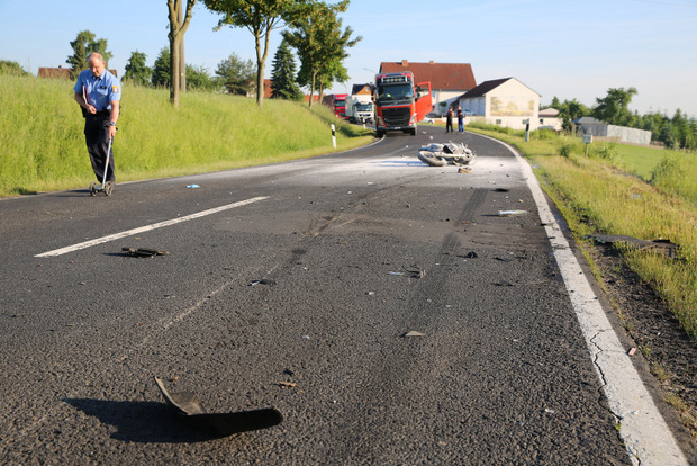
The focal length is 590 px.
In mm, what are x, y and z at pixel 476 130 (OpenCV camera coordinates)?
(11384, -9177, 52938)

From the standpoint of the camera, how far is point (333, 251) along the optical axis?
5.55m

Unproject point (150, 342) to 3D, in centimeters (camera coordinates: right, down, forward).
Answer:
(-107, 59, 320)

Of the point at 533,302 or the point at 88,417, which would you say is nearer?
the point at 88,417

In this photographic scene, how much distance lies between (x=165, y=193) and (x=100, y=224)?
300cm

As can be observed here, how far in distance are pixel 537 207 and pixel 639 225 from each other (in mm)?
1653

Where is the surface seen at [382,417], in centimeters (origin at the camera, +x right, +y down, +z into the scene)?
(14, 77, 247)

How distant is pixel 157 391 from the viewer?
264 centimetres

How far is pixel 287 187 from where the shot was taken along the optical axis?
413 inches

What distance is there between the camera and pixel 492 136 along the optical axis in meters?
39.1

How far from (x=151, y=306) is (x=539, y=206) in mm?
6582

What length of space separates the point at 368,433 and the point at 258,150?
21.5 metres

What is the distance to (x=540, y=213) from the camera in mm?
8250

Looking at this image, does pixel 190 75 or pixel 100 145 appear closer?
pixel 100 145

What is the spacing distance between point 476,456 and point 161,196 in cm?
794

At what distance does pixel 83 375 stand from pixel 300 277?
2.06 metres

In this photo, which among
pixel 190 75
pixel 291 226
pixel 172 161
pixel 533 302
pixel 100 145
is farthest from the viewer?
pixel 190 75

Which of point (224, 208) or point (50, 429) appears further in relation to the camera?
point (224, 208)

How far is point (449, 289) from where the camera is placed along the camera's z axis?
14.4ft

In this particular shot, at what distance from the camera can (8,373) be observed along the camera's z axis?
278 cm

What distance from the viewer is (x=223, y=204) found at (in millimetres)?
8359

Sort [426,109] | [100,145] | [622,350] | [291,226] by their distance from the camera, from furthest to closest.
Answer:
[426,109] → [100,145] → [291,226] → [622,350]

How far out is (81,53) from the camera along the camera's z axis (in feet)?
243
